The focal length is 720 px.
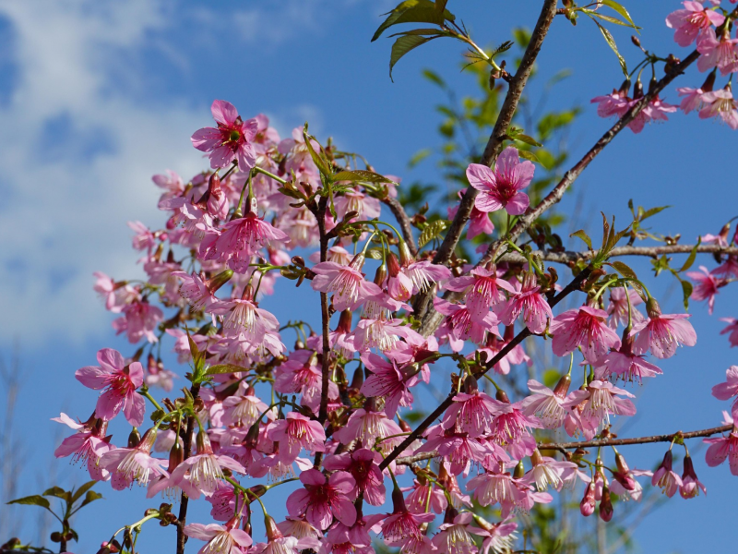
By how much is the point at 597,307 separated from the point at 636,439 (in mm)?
488

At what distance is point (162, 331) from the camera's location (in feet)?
9.59

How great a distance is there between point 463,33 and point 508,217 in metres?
0.45

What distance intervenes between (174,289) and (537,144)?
176cm

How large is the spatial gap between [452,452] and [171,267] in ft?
5.65

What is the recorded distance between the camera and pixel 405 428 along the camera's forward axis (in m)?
1.82

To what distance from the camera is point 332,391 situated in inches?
69.6

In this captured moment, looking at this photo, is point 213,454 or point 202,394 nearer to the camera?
point 213,454

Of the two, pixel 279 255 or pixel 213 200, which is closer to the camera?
pixel 213 200

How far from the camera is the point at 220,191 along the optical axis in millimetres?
1755

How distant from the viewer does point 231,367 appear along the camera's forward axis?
162cm

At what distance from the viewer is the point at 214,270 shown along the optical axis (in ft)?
9.65

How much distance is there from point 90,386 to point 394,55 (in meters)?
1.01

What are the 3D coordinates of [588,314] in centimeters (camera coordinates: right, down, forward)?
(45, 8, 148)

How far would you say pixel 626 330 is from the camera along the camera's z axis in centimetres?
154

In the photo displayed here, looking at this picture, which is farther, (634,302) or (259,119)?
(259,119)

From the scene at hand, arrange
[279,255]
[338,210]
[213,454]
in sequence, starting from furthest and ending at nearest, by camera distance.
1. [279,255]
2. [338,210]
3. [213,454]

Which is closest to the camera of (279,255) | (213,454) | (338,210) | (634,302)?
(213,454)

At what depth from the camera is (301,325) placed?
83.8 inches

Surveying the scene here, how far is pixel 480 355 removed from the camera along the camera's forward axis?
1502 millimetres

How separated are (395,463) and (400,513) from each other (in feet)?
0.71

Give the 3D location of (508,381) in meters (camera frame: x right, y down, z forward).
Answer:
(0.98, 0.73, 5.02)

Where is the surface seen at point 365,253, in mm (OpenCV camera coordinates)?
(-7, -54, 1639)
